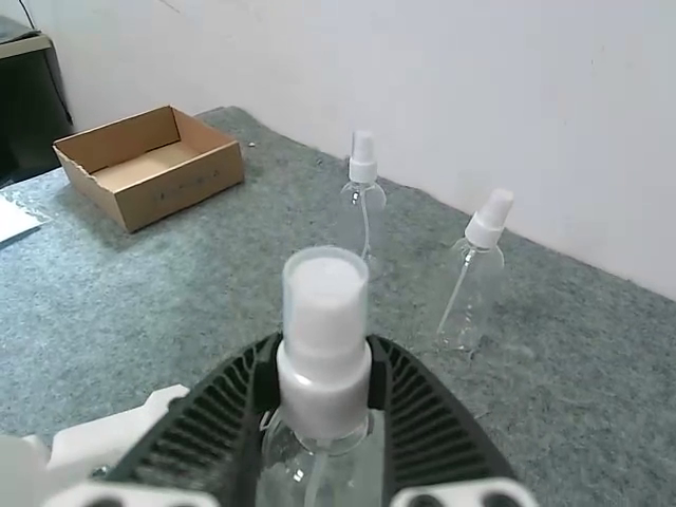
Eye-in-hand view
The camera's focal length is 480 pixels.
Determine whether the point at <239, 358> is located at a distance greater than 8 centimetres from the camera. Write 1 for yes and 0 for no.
1
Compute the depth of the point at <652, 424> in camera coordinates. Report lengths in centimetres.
31 centimetres
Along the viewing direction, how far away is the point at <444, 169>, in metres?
0.50 metres
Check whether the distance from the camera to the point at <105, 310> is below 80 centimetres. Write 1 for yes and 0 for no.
1
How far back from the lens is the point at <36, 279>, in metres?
0.43 metres
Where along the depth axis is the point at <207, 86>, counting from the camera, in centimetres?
71 centimetres
